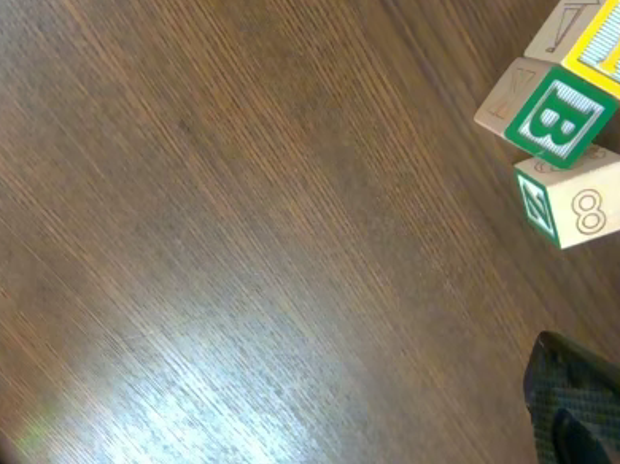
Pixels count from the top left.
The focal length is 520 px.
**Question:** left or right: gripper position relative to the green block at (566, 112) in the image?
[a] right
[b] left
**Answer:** [b]

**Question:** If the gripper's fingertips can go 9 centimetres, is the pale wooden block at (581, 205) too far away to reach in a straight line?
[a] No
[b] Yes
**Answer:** [b]

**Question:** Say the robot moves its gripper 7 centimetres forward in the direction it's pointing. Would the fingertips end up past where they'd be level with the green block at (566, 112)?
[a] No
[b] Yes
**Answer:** [a]

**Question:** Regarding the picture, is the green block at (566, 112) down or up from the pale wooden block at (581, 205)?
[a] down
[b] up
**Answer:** [b]

